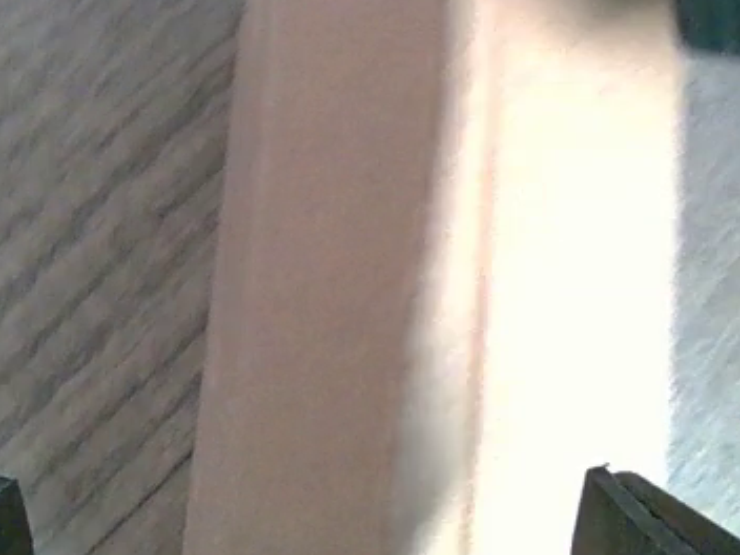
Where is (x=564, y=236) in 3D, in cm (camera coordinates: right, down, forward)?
(2.8, -0.6, 12.2)

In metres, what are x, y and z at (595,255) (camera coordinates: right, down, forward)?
(0.033, -0.003, 0.124)

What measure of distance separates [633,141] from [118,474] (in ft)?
0.427

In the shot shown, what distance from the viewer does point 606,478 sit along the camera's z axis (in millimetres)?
92

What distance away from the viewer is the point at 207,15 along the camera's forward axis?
0.191 m

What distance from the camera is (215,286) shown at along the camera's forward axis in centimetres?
19.1

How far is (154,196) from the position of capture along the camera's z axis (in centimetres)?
18.7

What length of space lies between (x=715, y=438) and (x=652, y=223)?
0.499ft

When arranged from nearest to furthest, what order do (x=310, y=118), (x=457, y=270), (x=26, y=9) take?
(x=310, y=118) < (x=457, y=270) < (x=26, y=9)

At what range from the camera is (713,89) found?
0.255m

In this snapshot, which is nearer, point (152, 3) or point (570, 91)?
point (570, 91)

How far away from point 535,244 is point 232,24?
10.9cm

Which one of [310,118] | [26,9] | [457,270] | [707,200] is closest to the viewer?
[310,118]

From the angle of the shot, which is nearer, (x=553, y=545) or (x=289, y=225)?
(x=289, y=225)

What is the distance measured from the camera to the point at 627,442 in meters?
0.126

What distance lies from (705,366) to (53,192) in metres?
0.191

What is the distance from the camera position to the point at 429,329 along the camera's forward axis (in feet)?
0.372

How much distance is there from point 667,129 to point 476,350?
0.046 m

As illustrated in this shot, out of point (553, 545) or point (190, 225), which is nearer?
point (553, 545)

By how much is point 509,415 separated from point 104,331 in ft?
0.337

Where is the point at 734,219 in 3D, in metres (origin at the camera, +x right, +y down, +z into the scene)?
(0.110, -0.018, 0.259)

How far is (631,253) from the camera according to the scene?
126 mm

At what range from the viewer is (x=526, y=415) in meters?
0.119
